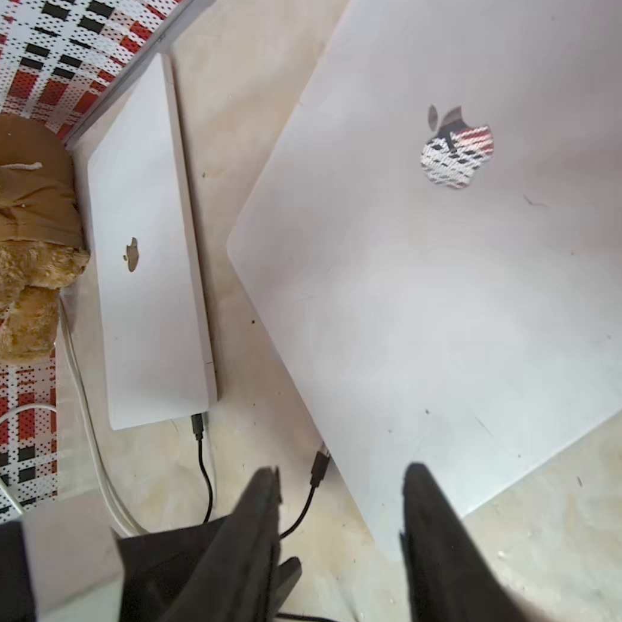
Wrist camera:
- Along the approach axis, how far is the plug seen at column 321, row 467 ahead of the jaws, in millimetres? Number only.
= 103
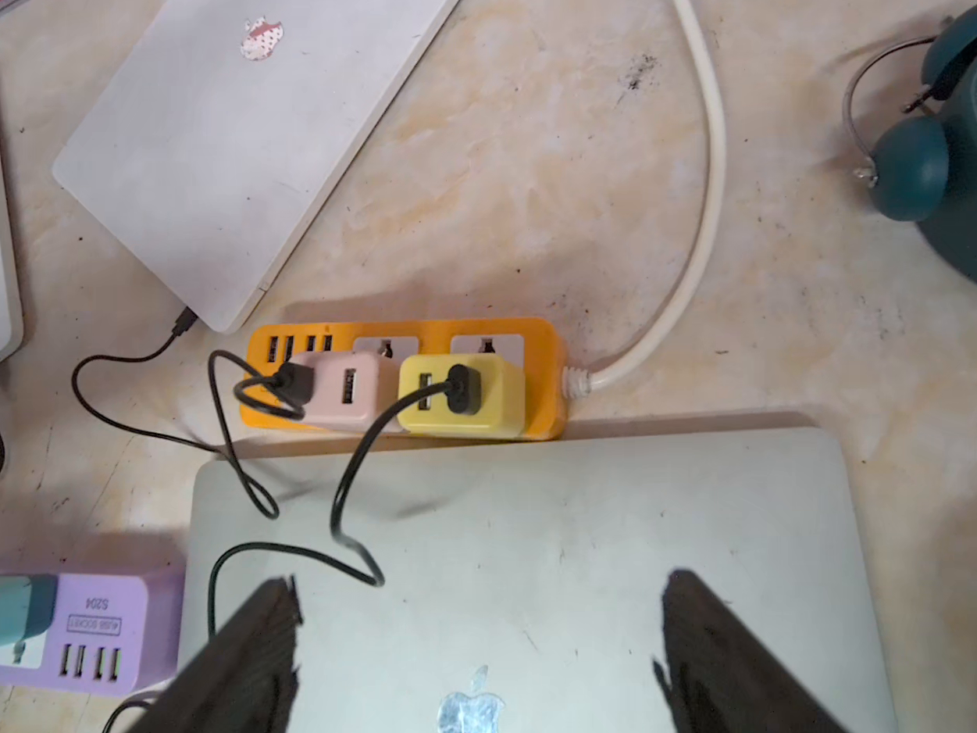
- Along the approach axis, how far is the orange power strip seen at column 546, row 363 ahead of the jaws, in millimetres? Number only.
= 130
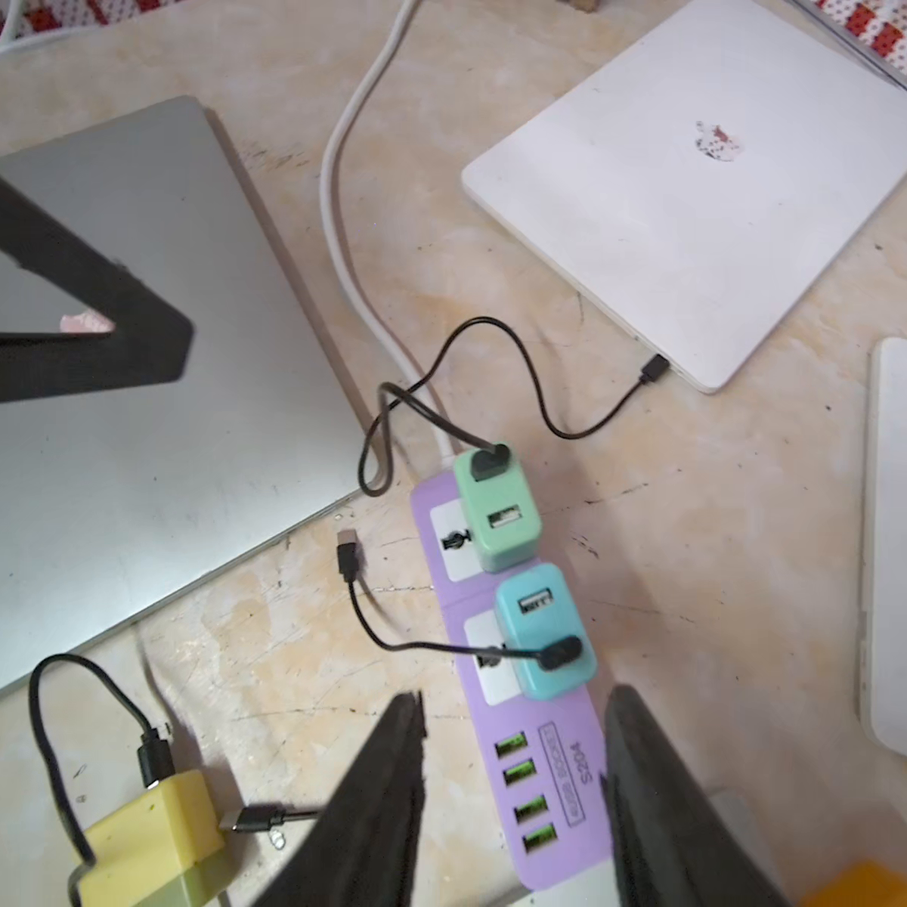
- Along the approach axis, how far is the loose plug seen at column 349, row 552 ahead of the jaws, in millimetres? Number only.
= 140
